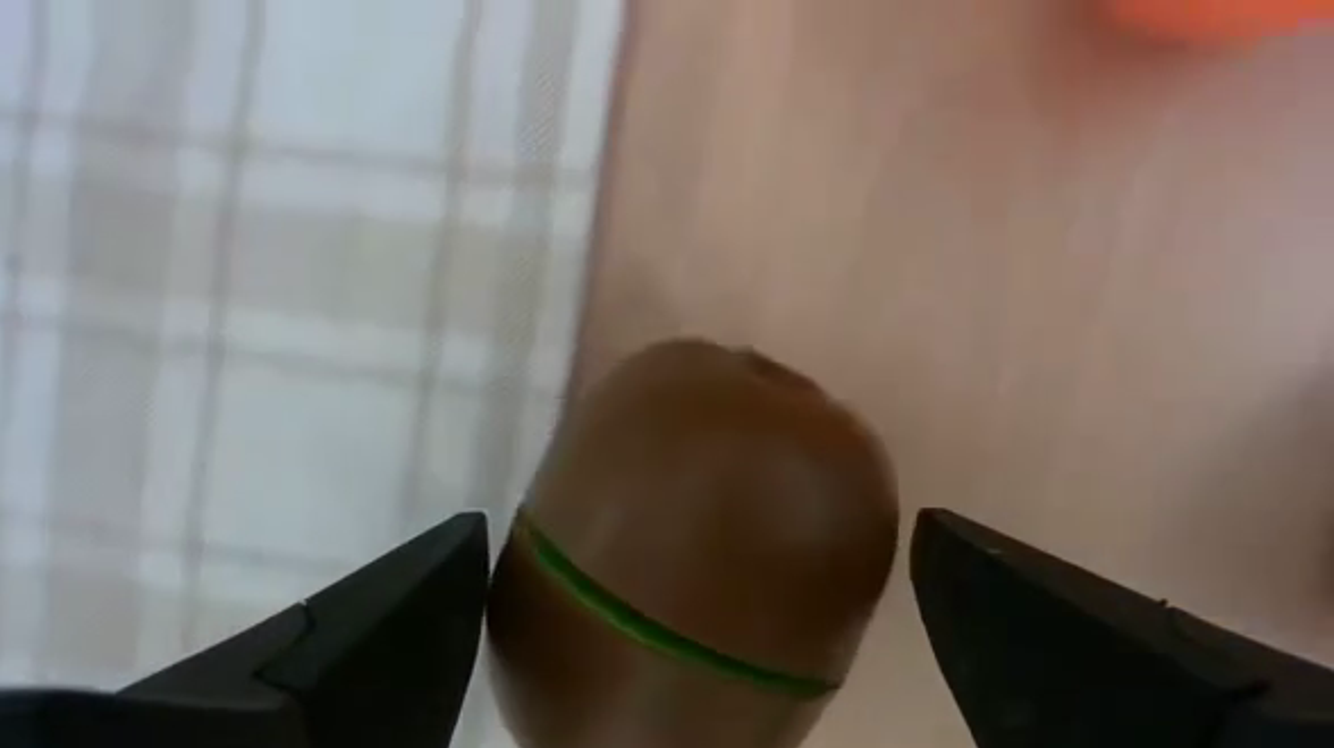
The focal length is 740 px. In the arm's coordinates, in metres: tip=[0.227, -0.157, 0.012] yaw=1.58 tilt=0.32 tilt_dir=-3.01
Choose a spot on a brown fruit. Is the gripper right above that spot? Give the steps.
Brown fruit: at (711, 502)
Where the gripper would land: (682, 543)
Offset right in the image ~ 0.002 m
Offset up in the image ~ 0.009 m
Image right, in the arm's axes = (cos(yaw), sin(yaw)) = (cos(1.58), sin(1.58)) = (-0.009, 1.000)
Image up, in the arm's axes = (-sin(yaw), cos(yaw)) = (-1.000, -0.009)
Move = offset right * image right + offset up * image up = 0.002 * (-0.009, 1.000) + 0.009 * (-1.000, -0.009) = (-0.009, 0.002) m
Goal = tip + move = (0.227, -0.157) + (-0.009, 0.002) = (0.218, -0.155) m
Length of the move = sqrt((-0.009)**2 + 0.002**2) = 0.009 m
Lined up (within 0.02 m)? 0.009 < 0.02, so yes
